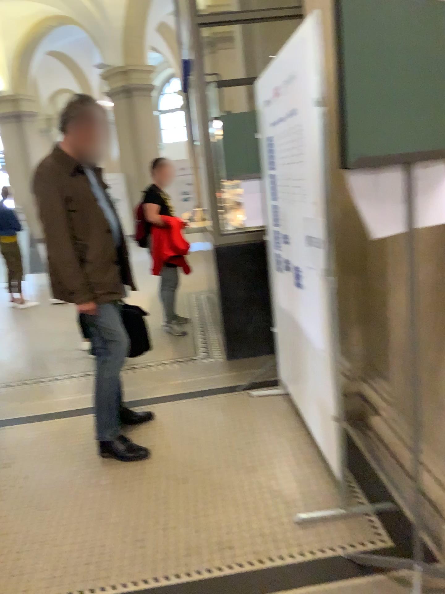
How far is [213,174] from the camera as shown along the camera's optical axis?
3.64 metres

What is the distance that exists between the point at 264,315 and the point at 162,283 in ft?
4.44

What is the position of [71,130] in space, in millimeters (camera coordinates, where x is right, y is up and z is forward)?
(-791, 862, 2568)

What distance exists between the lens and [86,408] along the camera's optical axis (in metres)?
3.39

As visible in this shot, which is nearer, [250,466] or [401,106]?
[401,106]

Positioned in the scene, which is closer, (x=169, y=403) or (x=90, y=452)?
(x=90, y=452)

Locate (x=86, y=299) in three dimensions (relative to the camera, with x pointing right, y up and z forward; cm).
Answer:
(-74, -2, 266)

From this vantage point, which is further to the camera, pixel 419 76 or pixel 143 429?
pixel 143 429

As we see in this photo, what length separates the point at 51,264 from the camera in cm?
256

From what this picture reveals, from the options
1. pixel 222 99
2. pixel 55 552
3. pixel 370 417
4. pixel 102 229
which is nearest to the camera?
pixel 55 552

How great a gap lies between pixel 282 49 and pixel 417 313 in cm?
129

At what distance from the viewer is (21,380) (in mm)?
4070

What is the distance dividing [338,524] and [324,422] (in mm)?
458

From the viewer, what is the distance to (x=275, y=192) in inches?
103

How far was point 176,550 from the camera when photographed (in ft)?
6.51

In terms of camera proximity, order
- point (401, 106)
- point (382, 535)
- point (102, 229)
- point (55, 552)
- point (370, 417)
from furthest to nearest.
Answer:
point (102, 229) > point (370, 417) > point (55, 552) > point (382, 535) > point (401, 106)

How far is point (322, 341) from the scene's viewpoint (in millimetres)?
2127

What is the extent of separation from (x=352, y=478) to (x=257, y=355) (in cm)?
169

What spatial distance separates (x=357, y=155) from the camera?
118cm

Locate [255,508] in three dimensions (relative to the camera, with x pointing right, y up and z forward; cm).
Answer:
(14, -94, 218)

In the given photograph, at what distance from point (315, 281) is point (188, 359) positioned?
231 centimetres

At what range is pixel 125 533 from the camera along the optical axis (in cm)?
211

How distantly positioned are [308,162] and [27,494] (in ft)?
6.82
